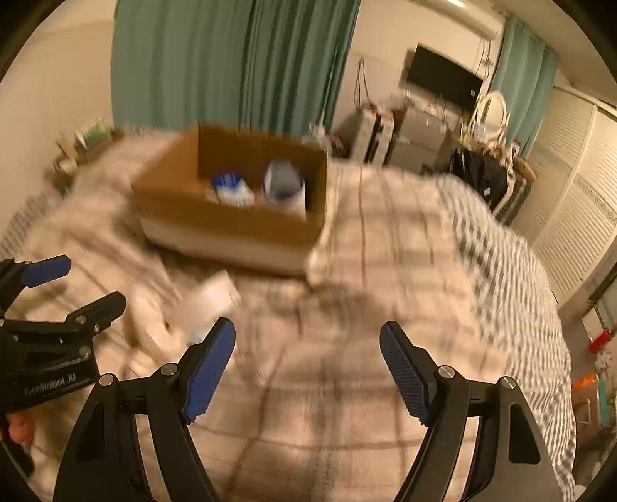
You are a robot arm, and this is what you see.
**Estimate the distance from the camera to pixel (x=421, y=226). [centimetres] Round it. Tell me briefly.**
32 centimeters or so.

**Estimate the distance from the camera to the blue-and-white pack at (x=233, y=189). [centimetres] Round it. Tell me briefly.**
35 centimeters or so.

**Estimate the distance from the camera to the white-and-blue container at (x=284, y=185). [centimetres] Round it. Tell me briefly.**
22 centimeters or so.

